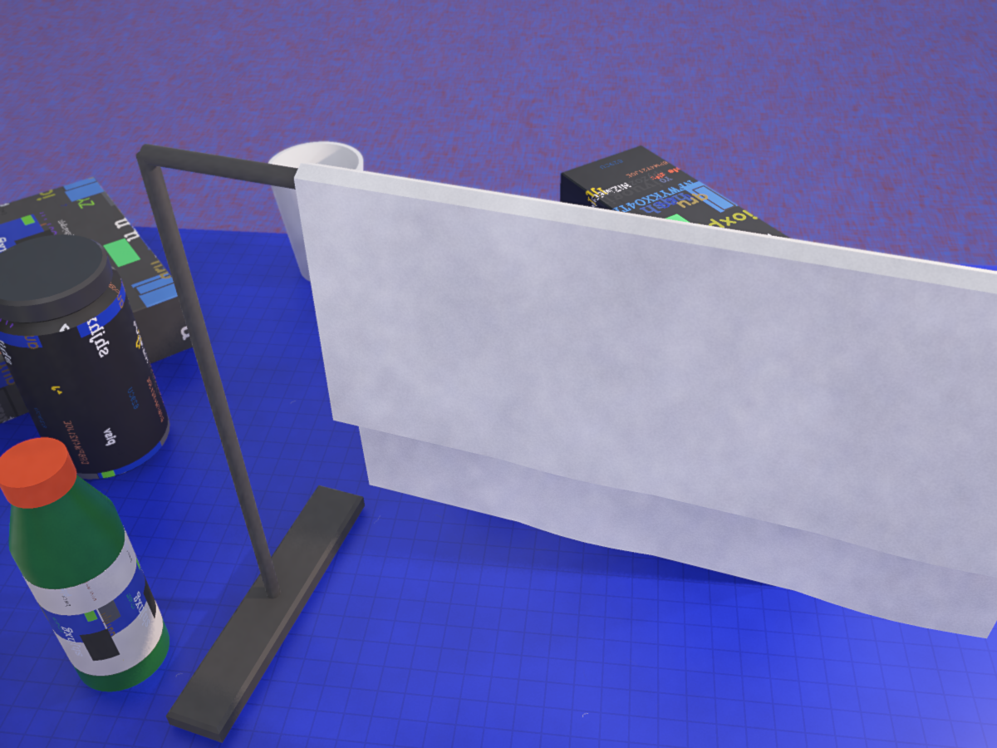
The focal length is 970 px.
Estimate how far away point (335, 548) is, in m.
0.552
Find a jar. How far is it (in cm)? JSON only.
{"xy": [79, 354], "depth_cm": 54.1}
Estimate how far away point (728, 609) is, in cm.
52.2
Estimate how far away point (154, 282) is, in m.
0.686
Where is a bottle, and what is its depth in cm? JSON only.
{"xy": [81, 568], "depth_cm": 43.5}
